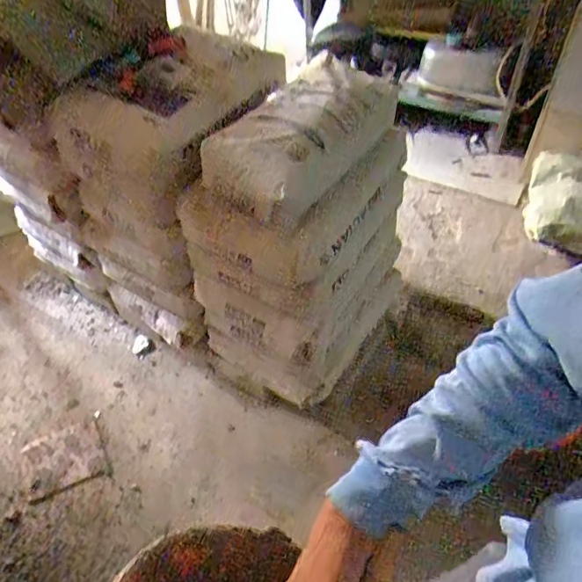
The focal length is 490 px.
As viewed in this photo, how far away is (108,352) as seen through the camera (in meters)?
1.68

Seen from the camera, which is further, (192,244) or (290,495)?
(290,495)

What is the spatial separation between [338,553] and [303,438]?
104.8 centimetres

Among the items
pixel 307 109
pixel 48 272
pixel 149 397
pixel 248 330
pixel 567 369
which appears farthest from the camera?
pixel 48 272

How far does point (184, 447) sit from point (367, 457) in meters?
1.13

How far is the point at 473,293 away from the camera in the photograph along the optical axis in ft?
5.51

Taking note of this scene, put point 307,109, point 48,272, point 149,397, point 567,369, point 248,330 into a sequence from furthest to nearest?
point 48,272, point 149,397, point 248,330, point 307,109, point 567,369

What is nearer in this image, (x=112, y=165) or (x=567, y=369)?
(x=567, y=369)

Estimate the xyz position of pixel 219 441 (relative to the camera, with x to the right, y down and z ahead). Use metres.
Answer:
(-0.209, 0.440, 1.438)

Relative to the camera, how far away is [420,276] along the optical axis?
1687mm

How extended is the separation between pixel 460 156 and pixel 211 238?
1.31m

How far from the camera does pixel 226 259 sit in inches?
46.70

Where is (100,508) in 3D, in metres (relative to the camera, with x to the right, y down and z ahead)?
(-0.519, 0.593, 1.342)

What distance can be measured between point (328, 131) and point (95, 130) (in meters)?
0.56

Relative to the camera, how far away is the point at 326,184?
48.85 inches

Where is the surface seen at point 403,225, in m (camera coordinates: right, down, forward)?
(0.436, -0.253, 1.902)

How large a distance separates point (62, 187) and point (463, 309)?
1.29m

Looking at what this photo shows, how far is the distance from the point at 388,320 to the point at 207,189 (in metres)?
0.71

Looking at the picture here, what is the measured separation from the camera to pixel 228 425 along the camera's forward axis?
4.768ft

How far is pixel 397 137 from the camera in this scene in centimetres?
119.7

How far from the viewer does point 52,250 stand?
1.69 m

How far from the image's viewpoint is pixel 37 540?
4.249ft

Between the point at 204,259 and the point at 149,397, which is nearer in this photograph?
the point at 204,259
